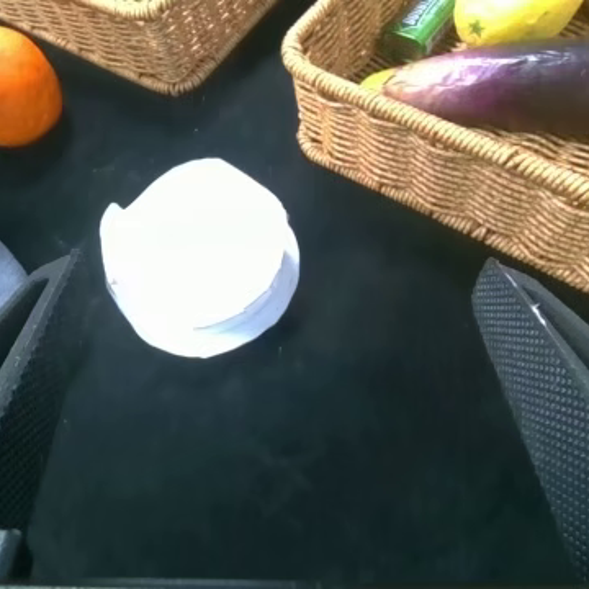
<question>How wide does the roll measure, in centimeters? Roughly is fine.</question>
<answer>10</answer>
